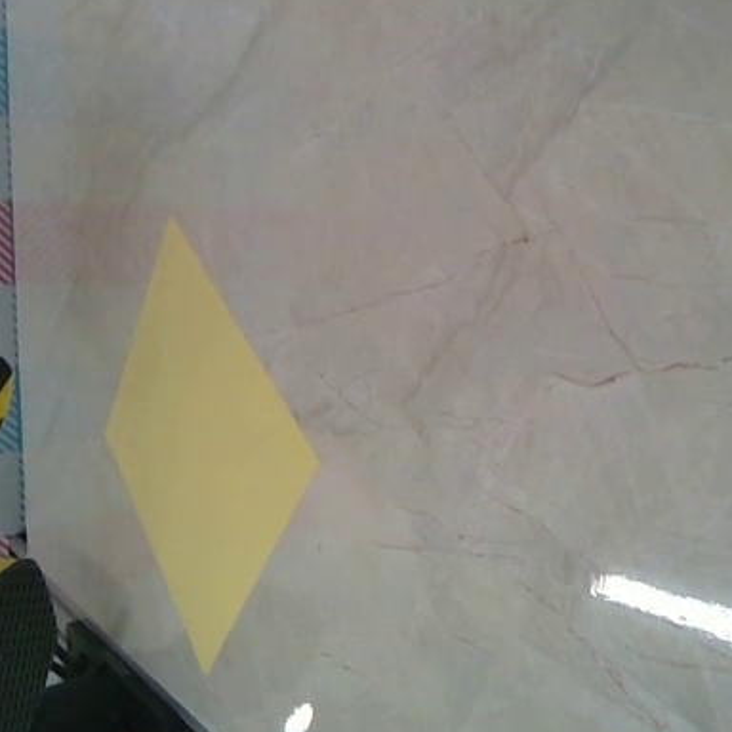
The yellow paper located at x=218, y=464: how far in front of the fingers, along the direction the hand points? Roughly 26.9 cm
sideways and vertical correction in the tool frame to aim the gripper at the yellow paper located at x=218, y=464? Left 10.6 cm, down 18.7 cm
